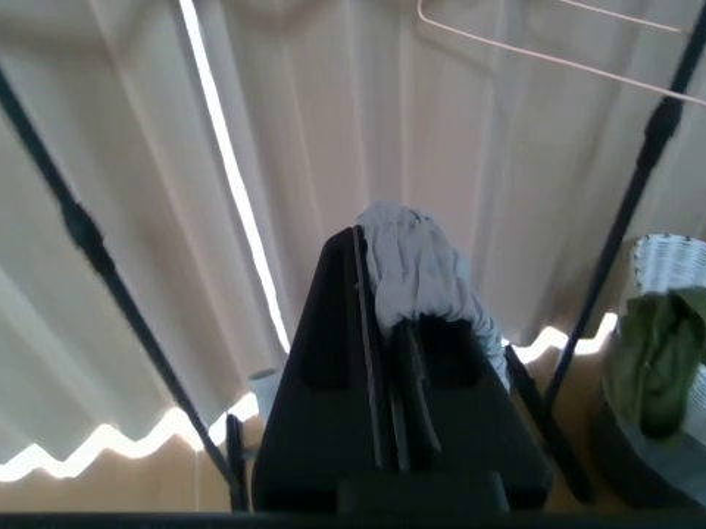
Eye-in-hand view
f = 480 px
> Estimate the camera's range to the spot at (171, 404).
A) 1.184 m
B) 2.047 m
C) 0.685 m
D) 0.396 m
A
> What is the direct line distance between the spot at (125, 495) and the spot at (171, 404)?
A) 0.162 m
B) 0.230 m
B
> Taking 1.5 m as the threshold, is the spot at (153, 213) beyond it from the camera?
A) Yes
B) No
B
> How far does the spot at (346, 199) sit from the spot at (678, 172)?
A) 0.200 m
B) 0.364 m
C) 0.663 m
C
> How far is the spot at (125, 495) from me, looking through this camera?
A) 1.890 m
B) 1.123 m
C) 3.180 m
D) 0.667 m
B
